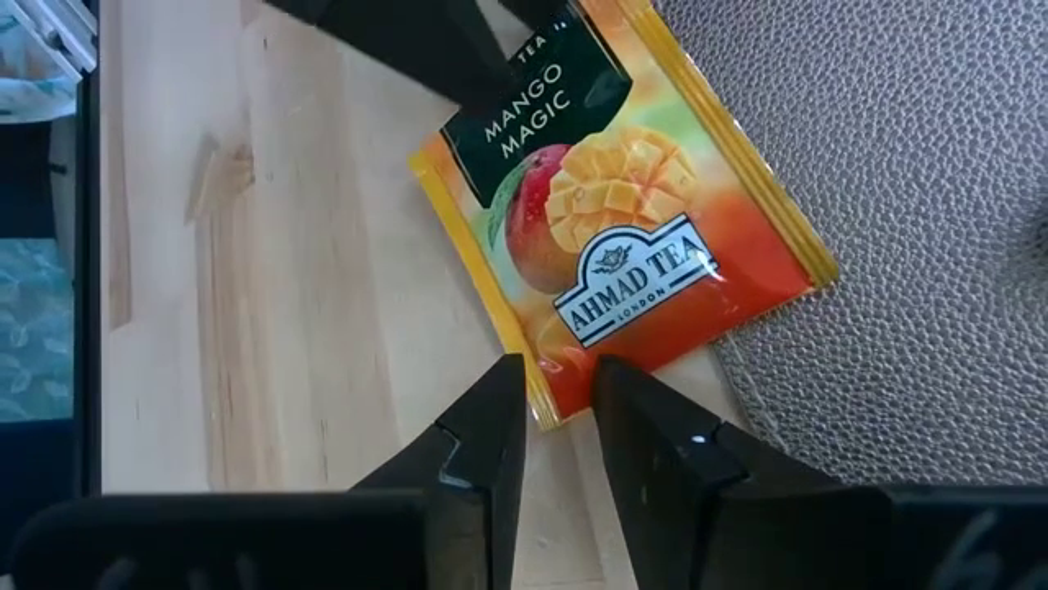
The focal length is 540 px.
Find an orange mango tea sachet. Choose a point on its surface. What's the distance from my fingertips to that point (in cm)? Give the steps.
Where the fingertips would meet: pixel (573, 386), depth ≈ 10.9 cm
Orange mango tea sachet: pixel (631, 231), depth ≈ 9.8 cm
Ahead = object depth − fingertip depth = 9.8 − 10.9 = -1.1 cm
Right of the fingertips ≈ 1.0 cm
Down from the fingertips ≈ -3.0 cm
Distance = √(ahead² + right² + down²) = √((-1.1)² + 1.0² + (-3.0)²) = 3.3 cm
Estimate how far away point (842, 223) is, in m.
0.088
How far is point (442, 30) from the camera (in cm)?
9.2
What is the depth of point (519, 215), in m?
0.110
